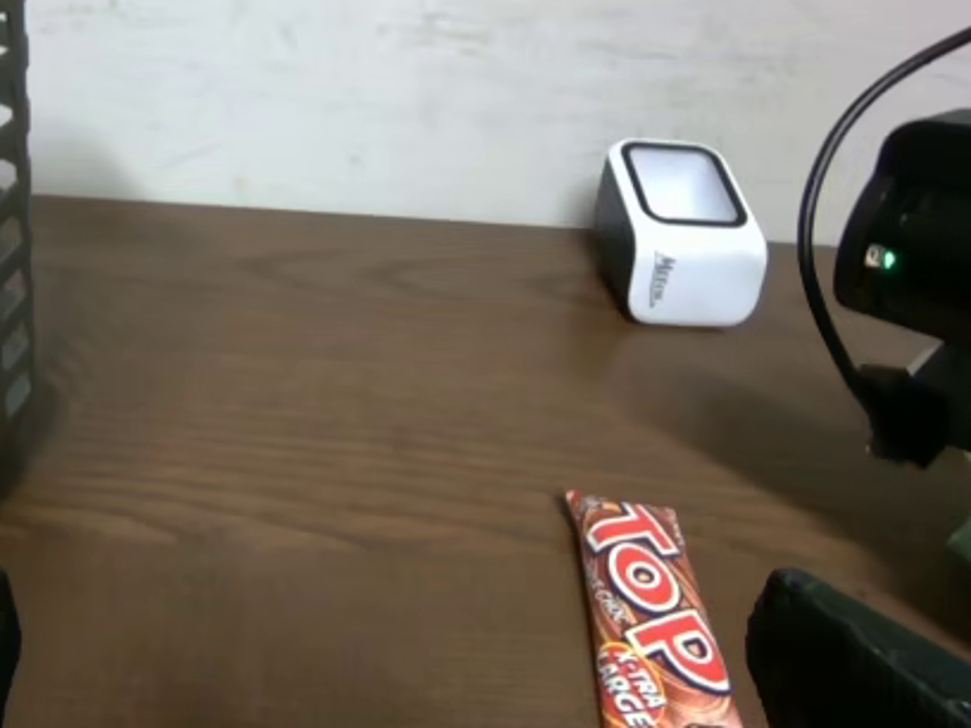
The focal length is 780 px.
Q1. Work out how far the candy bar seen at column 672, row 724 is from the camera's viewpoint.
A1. approximately 25.0cm

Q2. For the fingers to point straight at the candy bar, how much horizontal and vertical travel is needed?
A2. right 9.6cm, down 15.1cm

